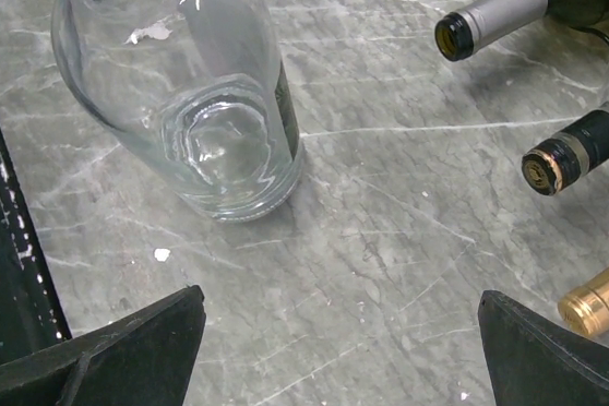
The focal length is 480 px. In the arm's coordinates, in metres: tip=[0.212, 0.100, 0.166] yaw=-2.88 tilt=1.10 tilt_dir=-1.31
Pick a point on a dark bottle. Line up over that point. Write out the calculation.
Dark bottle: at (488, 20)
Spot straight below the gripper: (347, 327)
Error right in the image ≈ 0.086 m
Error up in the image ≈ 0.182 m
Image right, in the arm's axes = (cos(yaw), sin(yaw)) = (cos(-2.88), sin(-2.88)) = (-0.966, -0.259)
Image up, in the arm's axes = (-sin(yaw), cos(yaw)) = (0.259, -0.966)
Move = error right × image right + error up × image up = 0.086 × (-0.966, -0.259) + 0.182 × (0.259, -0.966) = (-0.036, -0.198) m
New position = tip + move = (0.212, 0.100) + (-0.036, -0.198) = (0.176, -0.098) m
Length of the move = √((-0.036)² + (-0.198)²) = 0.201 m
Lined up before the move (within 0.02 m)? 0.201 ≥ 0.02, so no
